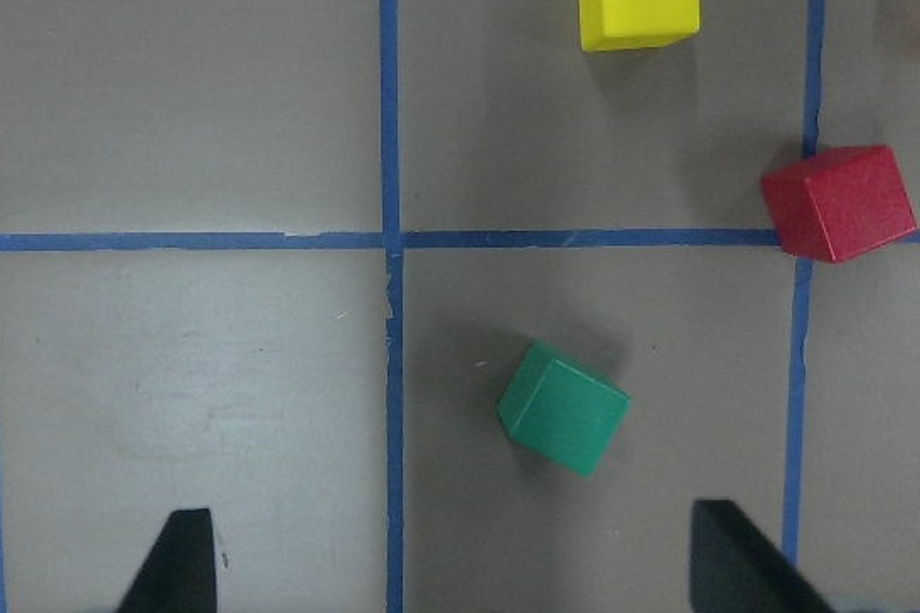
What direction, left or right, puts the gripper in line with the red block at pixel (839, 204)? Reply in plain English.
right
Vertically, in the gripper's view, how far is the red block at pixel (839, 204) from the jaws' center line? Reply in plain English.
49 mm up in the wrist view.
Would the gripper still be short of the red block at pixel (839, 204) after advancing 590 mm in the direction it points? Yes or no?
no
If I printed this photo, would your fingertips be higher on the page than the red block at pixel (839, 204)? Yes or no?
No.
